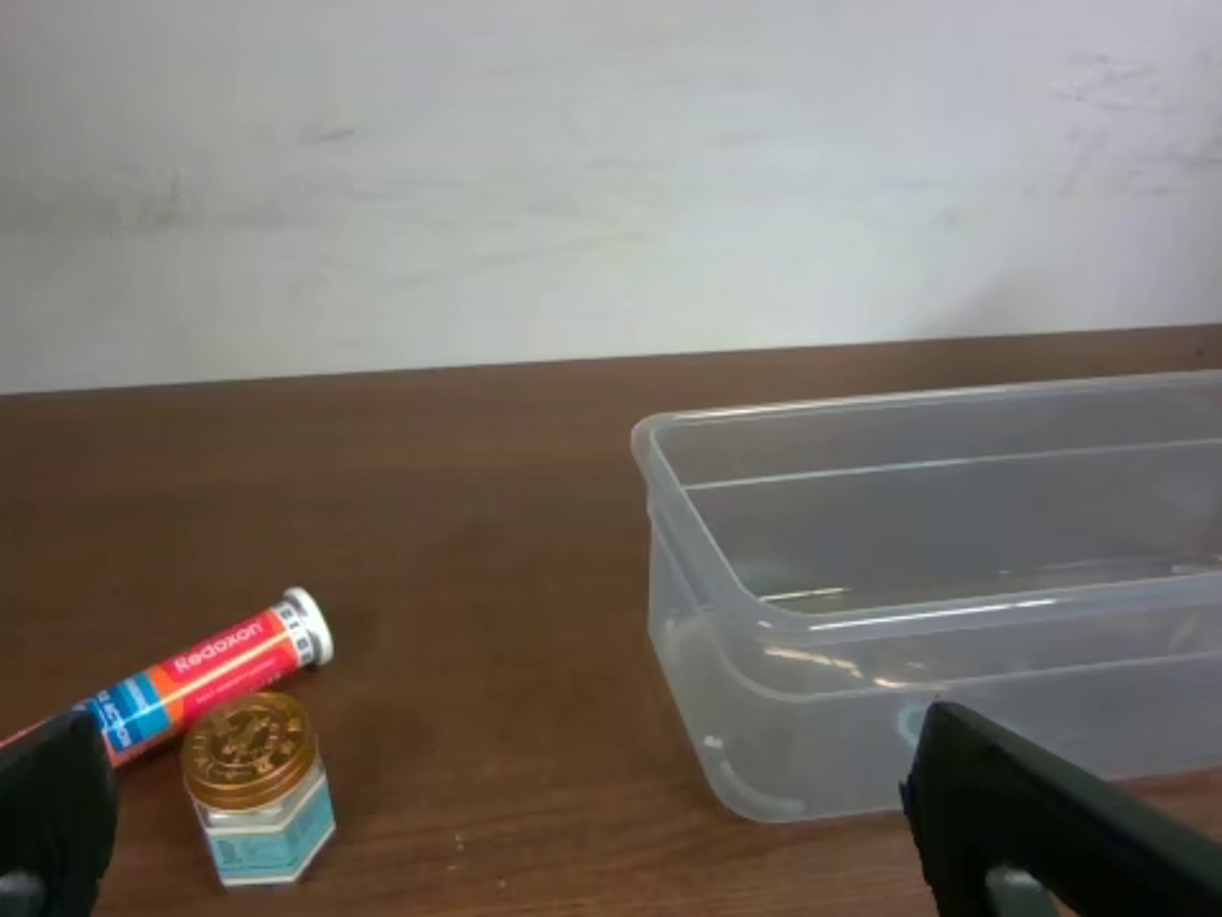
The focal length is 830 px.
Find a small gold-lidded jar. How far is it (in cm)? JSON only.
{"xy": [253, 773], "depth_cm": 24.3}
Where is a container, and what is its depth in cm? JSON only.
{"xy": [1034, 551], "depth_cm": 38.7}
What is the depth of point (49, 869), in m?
0.083
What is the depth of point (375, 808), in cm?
29.0
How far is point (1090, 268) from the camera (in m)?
0.646
